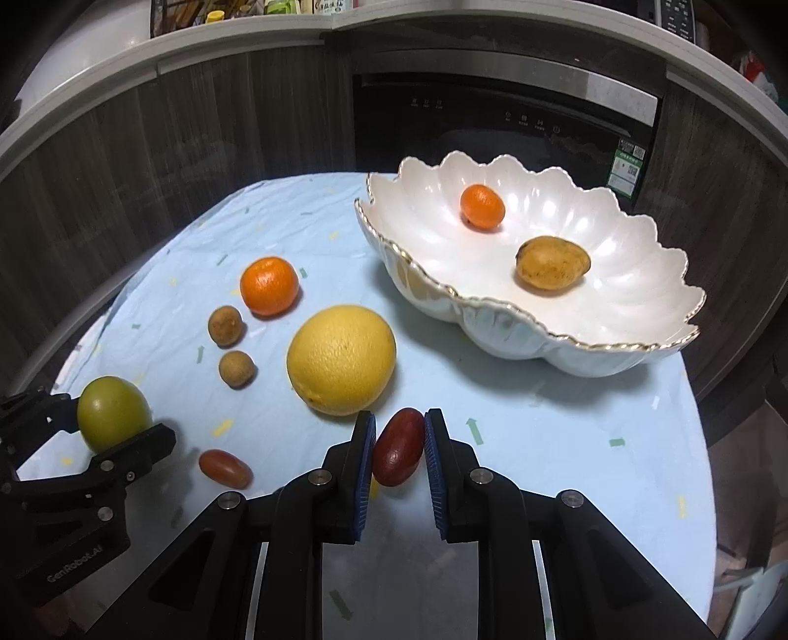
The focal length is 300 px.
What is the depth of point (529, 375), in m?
0.175
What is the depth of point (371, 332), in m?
0.142
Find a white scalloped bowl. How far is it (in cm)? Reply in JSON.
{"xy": [625, 316], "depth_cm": 19.5}
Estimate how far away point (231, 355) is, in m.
0.166
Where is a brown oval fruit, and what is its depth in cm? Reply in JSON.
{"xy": [398, 450], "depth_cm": 10.5}
